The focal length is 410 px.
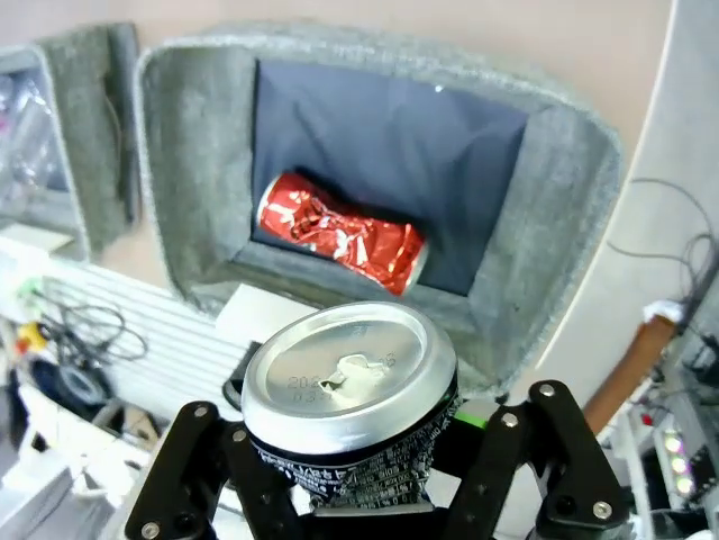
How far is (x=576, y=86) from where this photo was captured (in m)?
0.24

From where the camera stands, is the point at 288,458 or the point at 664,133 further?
the point at 664,133

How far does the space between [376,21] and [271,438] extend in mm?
275

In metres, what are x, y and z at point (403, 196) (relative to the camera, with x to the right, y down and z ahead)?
(0.034, -0.062, 0.312)

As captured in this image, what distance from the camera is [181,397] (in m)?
0.77

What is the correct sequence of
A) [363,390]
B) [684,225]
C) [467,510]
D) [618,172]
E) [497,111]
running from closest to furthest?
[467,510] < [363,390] < [618,172] < [497,111] < [684,225]

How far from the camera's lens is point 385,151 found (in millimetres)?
296

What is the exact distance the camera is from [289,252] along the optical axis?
0.37 m

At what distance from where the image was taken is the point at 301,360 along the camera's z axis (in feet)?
0.37

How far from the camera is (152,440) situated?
0.83 meters

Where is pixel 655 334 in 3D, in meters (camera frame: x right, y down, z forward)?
(1.062, 0.206, 1.186)

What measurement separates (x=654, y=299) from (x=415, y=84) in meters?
1.35

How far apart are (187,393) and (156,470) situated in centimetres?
74.7

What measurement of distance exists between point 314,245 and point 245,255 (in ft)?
0.33

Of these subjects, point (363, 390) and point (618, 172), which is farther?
point (618, 172)

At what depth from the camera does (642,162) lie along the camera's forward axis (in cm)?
96.5

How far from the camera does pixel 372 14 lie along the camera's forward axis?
25.1cm

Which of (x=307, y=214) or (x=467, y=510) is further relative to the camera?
(x=307, y=214)

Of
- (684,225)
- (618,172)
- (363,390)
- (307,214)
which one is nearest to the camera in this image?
(363,390)

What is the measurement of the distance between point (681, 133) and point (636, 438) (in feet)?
3.53

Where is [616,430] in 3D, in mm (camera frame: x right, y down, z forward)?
(1042, 622, 1349)

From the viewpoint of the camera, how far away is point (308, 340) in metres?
0.12

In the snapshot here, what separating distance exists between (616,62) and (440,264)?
0.22m
